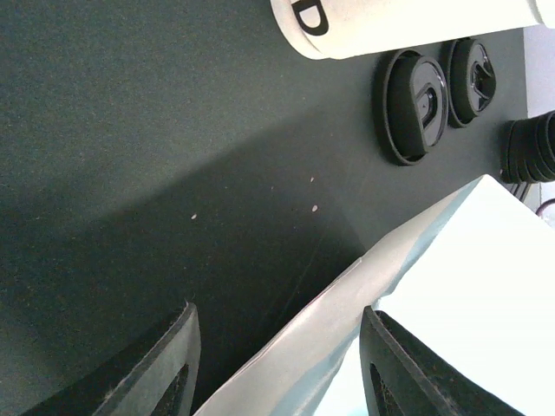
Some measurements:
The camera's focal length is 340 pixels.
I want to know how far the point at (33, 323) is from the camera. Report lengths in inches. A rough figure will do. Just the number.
4
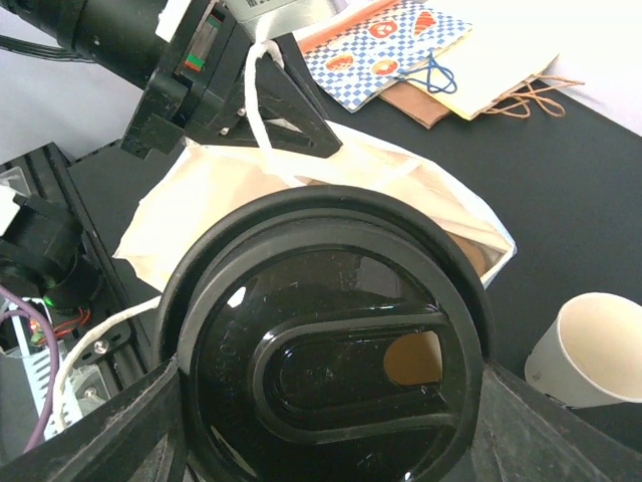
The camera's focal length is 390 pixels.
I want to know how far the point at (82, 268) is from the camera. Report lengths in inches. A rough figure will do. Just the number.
18
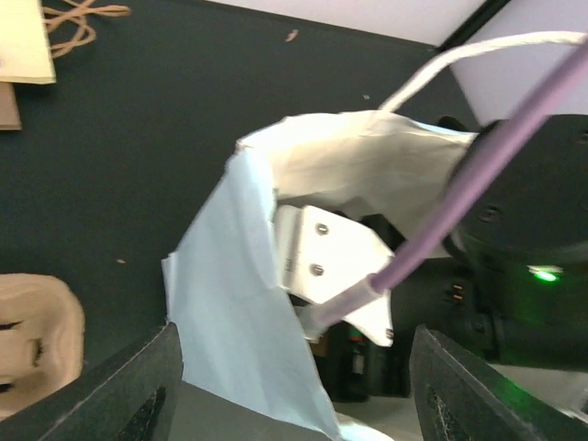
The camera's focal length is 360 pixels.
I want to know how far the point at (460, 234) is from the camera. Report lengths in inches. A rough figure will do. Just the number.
5
